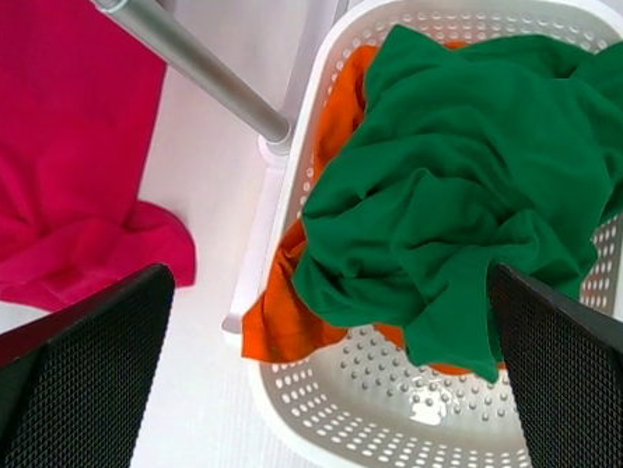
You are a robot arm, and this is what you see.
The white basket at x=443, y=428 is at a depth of 41.4 centimeters.
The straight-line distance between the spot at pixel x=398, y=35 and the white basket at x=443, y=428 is 28.9 centimeters.
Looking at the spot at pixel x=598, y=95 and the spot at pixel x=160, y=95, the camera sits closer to the spot at pixel x=598, y=95.
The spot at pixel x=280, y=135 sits 46.5 centimeters from the camera.
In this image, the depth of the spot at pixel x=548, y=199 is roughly 32.1 centimeters.
